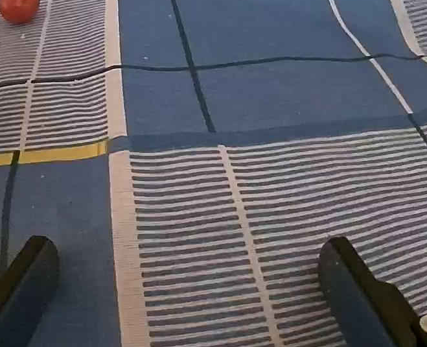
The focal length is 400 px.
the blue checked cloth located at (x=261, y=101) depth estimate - 6.7 in
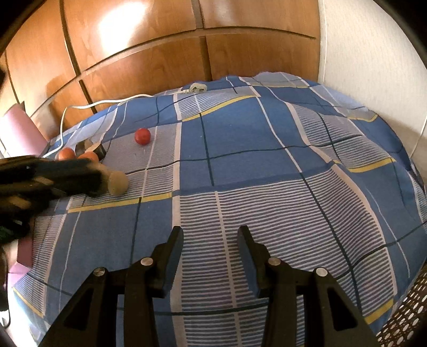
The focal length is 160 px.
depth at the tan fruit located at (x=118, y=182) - 6.3 in
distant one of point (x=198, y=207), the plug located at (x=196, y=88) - the plug located at (x=196, y=88)
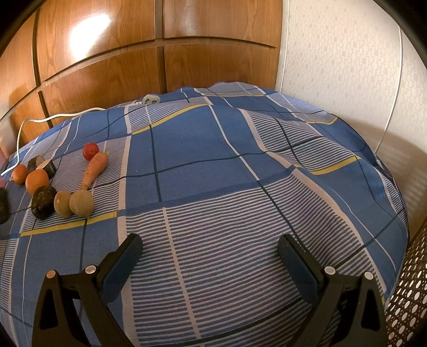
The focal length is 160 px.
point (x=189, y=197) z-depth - 5.6 in
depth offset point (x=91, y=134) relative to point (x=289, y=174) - 3.3 in
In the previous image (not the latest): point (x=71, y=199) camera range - 7.1 in
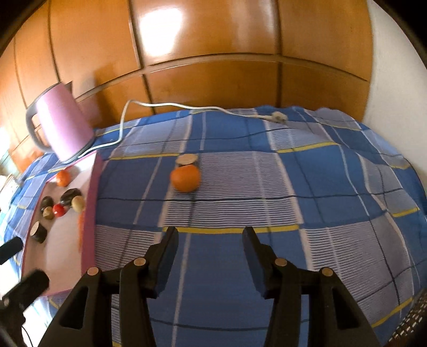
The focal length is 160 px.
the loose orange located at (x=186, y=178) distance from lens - 8.4 in
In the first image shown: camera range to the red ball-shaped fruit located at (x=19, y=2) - 7.5 in
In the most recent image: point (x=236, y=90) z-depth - 16.2 in
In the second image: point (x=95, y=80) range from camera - 13.0 in
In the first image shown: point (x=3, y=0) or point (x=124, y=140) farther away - point (x=3, y=0)
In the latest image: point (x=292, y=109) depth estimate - 16.1 in
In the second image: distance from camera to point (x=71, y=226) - 5.7 in
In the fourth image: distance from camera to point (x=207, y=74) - 14.9 in
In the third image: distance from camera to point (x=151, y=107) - 9.3 in
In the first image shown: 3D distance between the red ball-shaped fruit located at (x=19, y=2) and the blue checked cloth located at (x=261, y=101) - 5.8 in
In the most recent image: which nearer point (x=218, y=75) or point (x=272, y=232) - point (x=272, y=232)
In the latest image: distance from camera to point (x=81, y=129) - 13.7 in
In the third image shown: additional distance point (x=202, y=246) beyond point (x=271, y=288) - 1.0 in
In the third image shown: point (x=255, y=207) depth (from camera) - 5.3 in
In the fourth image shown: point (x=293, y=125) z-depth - 13.5 in
